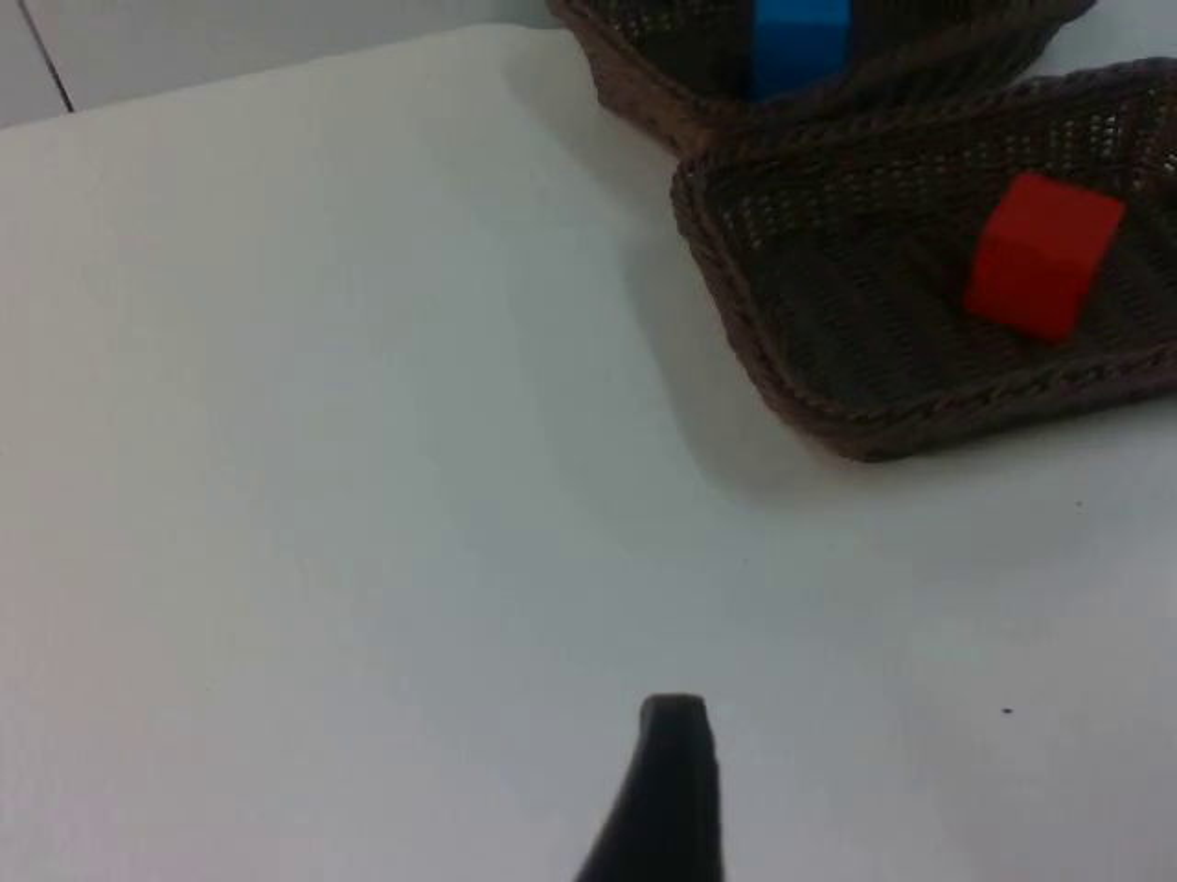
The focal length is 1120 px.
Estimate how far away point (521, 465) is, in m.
0.51
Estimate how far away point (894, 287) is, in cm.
55.3
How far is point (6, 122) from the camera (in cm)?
68.8
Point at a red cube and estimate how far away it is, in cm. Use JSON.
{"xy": [1043, 254], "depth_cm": 49.4}
